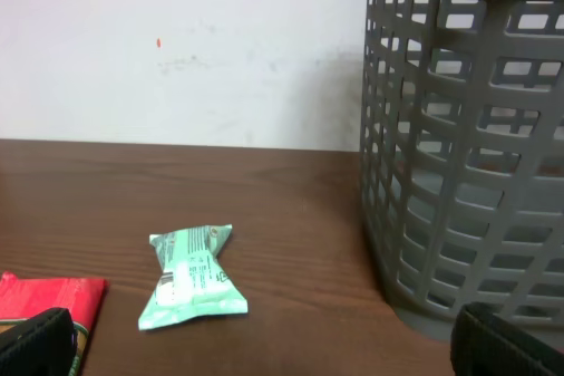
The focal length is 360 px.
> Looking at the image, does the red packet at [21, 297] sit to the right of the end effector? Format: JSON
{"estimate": false}
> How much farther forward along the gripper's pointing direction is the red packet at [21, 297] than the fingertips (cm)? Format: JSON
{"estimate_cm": 16.2}
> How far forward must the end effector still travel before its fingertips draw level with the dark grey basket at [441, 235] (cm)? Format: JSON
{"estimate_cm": 12.9}
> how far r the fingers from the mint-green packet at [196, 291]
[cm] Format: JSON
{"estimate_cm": 21.0}
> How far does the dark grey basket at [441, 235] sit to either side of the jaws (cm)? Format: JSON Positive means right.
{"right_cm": 12.8}
